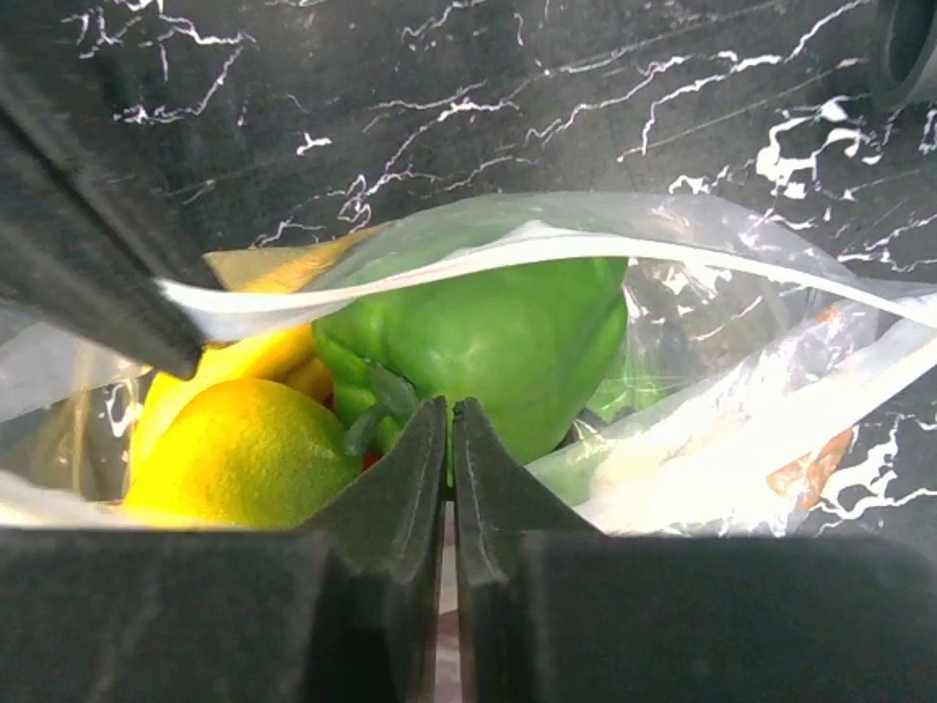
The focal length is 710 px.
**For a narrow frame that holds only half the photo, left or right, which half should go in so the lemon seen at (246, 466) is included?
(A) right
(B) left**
B

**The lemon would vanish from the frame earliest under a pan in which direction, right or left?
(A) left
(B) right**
B

